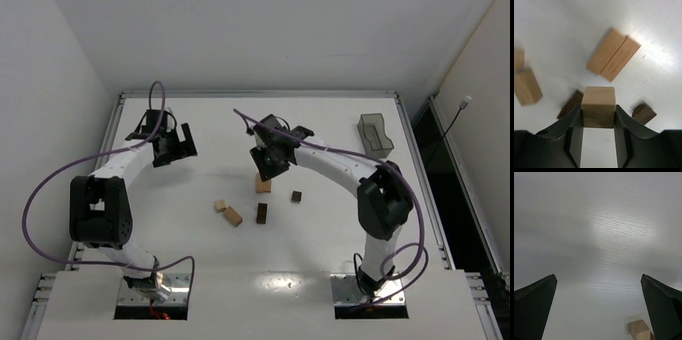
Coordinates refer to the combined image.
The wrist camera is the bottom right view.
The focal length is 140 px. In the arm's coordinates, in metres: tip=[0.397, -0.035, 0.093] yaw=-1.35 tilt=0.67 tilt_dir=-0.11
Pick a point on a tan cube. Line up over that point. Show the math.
Tan cube: pixel (639, 331)
Spot straight below the gripper: (587, 259)
Offset right in the picture ≈ 0.092 m
Offset up in the picture ≈ -0.144 m
Picture right, in the arm's axes = (cos(yaw), sin(yaw)) = (cos(-1.35), sin(-1.35)) = (0.219, -0.976)
Picture up, in the arm's axes = (-sin(yaw), cos(yaw)) = (0.976, 0.219)
Move = offset right × picture right + offset up × picture up = 0.092 × (0.219, -0.976) + (-0.144) × (0.976, 0.219) = (-0.120, -0.121) m
Target = tip + move = (0.397, -0.035) + (-0.120, -0.121) = (0.277, -0.156) m
Distance to move = √((-0.120)² + (-0.121)²) = 0.170 m
Lined up before moving (within 0.02 m)? 0.170 ≥ 0.02, so no
